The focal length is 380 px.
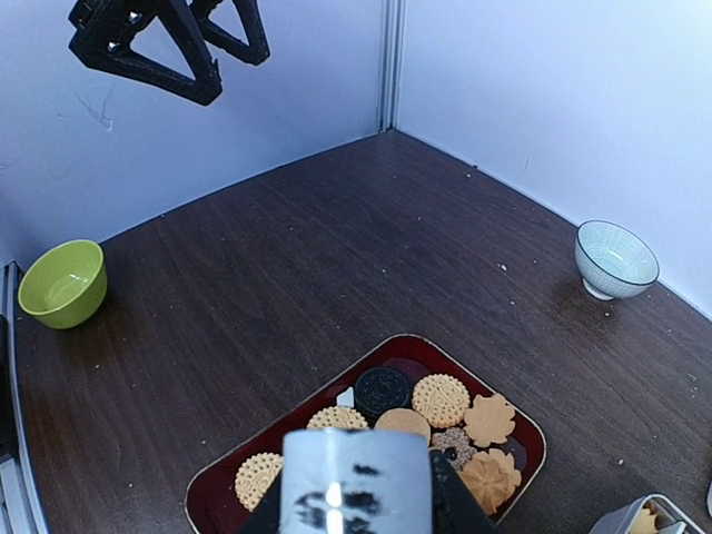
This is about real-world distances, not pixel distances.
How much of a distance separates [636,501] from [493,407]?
5.44 inches

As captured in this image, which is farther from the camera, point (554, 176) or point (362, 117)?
point (362, 117)

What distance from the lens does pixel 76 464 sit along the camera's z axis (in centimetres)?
22.3

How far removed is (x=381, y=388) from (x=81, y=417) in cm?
27.2

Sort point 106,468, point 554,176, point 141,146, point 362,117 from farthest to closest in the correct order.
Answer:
point 362,117
point 554,176
point 141,146
point 106,468

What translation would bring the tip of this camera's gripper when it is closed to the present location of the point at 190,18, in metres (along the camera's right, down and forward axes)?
(-0.084, -0.173, 0.051)

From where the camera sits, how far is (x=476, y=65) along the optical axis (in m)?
0.540

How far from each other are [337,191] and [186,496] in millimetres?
422

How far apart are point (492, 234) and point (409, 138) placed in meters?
0.292

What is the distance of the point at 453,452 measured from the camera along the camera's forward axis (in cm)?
25.1

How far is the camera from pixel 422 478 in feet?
0.212

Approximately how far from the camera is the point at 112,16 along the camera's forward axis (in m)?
0.127

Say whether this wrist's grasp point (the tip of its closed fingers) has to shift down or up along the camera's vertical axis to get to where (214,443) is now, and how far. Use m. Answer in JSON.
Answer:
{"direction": "down", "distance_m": 0.087}

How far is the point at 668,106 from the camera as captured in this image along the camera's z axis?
1.110 feet

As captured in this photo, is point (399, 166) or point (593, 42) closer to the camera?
point (593, 42)

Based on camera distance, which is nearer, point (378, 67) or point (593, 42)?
point (593, 42)

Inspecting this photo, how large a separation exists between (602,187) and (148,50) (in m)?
0.651

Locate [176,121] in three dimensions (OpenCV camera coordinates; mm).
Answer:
(-269, -207, 478)

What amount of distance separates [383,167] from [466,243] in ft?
0.677

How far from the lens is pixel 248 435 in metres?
0.268

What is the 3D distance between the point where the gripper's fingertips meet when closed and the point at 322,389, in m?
0.199

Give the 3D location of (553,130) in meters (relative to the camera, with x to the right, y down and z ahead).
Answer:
(0.287, -0.200, 0.491)

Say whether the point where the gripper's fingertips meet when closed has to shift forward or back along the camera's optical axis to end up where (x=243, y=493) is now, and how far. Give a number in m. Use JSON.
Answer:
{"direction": "forward", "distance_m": 0.129}

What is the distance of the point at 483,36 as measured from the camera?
0.503m

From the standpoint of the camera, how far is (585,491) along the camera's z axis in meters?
0.230

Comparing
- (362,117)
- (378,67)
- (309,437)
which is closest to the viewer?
(309,437)

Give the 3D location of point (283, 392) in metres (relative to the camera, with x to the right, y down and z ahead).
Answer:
(-0.066, 0.107, 0.300)
